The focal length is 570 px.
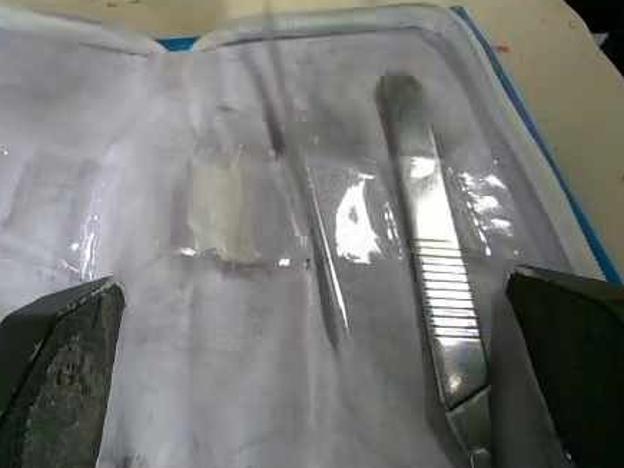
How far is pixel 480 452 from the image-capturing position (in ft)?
0.29

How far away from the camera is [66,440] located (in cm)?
7.0

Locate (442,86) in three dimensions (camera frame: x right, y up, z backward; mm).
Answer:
(34, 39, -151)

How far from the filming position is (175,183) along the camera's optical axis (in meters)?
0.13

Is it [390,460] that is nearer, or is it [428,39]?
[390,460]

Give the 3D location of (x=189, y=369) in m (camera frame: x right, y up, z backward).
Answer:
(-0.021, -0.023, -0.096)

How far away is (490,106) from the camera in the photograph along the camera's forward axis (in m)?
0.15

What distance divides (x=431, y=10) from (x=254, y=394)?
0.13m

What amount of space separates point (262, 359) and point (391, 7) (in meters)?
0.12

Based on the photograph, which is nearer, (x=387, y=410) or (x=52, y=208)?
(x=387, y=410)

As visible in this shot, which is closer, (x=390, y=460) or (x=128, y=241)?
(x=390, y=460)

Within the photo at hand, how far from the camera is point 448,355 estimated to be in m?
0.10

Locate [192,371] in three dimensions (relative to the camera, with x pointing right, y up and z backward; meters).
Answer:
(-0.020, -0.023, -0.096)

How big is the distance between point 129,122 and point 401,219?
0.07 metres

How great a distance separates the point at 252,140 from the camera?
137mm

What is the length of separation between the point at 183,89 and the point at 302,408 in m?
0.10

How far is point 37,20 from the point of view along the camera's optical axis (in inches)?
6.40

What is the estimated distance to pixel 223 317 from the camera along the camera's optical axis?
4.09 inches

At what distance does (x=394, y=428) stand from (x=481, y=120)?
3.25 inches

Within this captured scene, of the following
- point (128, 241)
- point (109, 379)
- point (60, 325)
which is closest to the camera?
point (60, 325)

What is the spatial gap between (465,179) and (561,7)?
0.341ft

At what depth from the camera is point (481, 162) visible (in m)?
0.13

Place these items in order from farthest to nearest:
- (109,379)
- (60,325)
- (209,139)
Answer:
(209,139)
(109,379)
(60,325)
